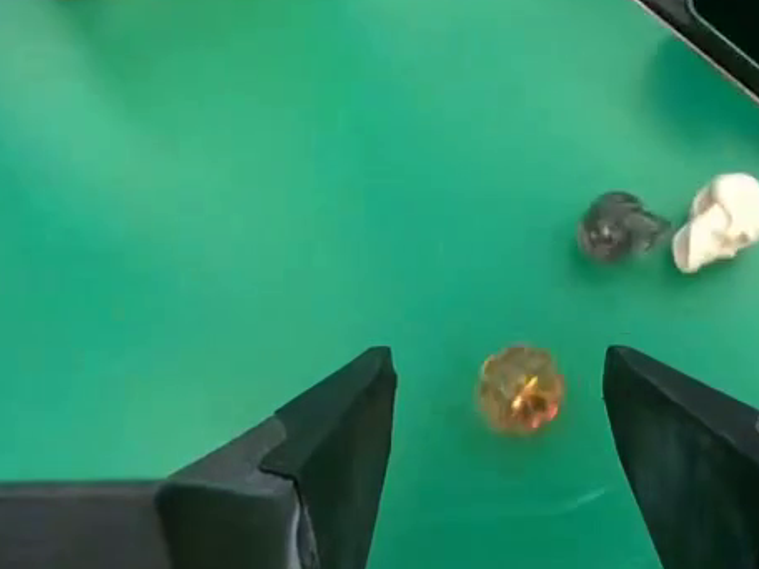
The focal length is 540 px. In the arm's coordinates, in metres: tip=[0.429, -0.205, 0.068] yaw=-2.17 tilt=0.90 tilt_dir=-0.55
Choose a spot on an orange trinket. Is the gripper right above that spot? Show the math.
Orange trinket: pixel (518, 390)
Spot straight below the gripper: (496, 429)
Gap right in the image ≈ 0.006 m
Gap up in the image ≈ 0.009 m
Image right, in the arm's axes = (cos(yaw), sin(yaw)) = (cos(-2.17), sin(-2.17)) = (-0.564, -0.826)
Image up, in the arm's axes = (-sin(yaw), cos(yaw)) = (0.826, -0.564)
Move = gap right × image right + gap up × image up = 0.006 × (-0.564, -0.826) + 0.009 × (0.826, -0.564) = (0.004, -0.010) m
New position = tip + move = (0.429, -0.205) + (0.004, -0.010) = (0.433, -0.215) m
Length of the move = √(0.004² + (-0.010)²) = 0.011 m
Lined up (within 0.02 m)? 0.011 < 0.02, so yes
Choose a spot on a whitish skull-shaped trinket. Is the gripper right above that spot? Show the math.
Whitish skull-shaped trinket: pixel (724, 222)
Spot straight below the gripper: (496, 429)
Gap right in the image ≈ 0.070 m
Gap up in the image ≈ 0.056 m
Image right, in the arm's axes = (cos(yaw), sin(yaw)) = (cos(-2.17), sin(-2.17)) = (-0.564, -0.826)
Image up, in the arm's axes = (-sin(yaw), cos(yaw)) = (0.826, -0.564)
Move = gap right × image right + gap up × image up = 0.070 × (-0.564, -0.826) + 0.056 × (0.826, -0.564) = (0.007, -0.089) m
New position = tip + move = (0.429, -0.205) + (0.007, -0.089) = (0.436, -0.294) m
Length of the move = √(0.007² + (-0.089)²) = 0.089 m
Lined up (within 0.02 m)? 0.089 ≥ 0.02, so no
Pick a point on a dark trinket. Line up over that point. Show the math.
Dark trinket: pixel (620, 227)
Spot straight below the gripper: (496, 429)
Gap right in the image ≈ 0.040 m
Gap up in the image ≈ 0.057 m
Image right, in the arm's axes = (cos(yaw), sin(yaw)) = (cos(-2.17), sin(-2.17)) = (-0.564, -0.826)
Image up, in the arm's axes = (-sin(yaw), cos(yaw)) = (0.826, -0.564)
Move = gap right × image right + gap up × image up = 0.040 × (-0.564, -0.826) + 0.057 × (0.826, -0.564) = (0.025, -0.065) m
New position = tip + move = (0.429, -0.205) + (0.025, -0.065) = (0.454, -0.270) m
Length of the move = √(0.025² + (-0.065)²) = 0.070 m
Lined up before the move (within 0.02 m)? 0.070 ≥ 0.02, so no
